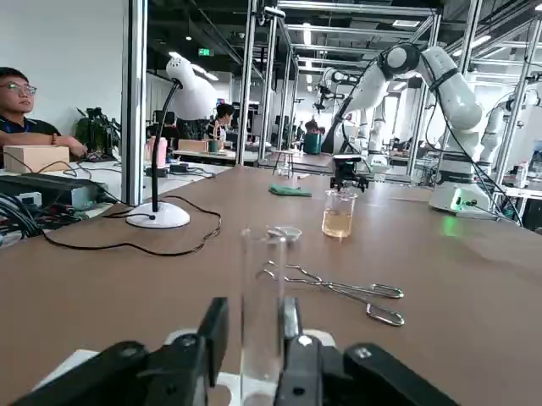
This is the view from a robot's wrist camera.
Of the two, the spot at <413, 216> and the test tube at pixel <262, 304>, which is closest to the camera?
The test tube at pixel <262, 304>

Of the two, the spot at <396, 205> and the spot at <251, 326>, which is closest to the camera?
The spot at <251, 326>

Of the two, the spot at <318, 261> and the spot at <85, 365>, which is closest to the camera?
The spot at <85, 365>

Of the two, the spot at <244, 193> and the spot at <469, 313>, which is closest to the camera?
The spot at <469, 313>

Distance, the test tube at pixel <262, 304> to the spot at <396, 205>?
121.2 cm

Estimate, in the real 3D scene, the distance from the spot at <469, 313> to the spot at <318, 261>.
24.4 cm

